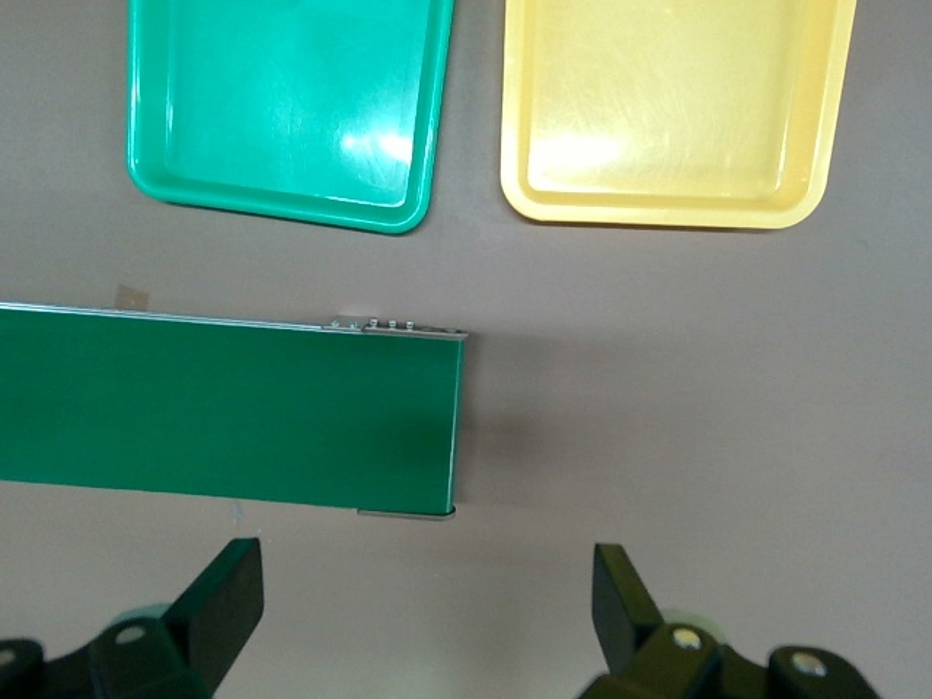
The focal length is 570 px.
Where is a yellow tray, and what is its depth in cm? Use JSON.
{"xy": [656, 112], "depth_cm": 46.8}
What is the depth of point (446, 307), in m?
0.506
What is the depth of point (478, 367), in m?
0.516
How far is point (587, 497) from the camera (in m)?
0.540
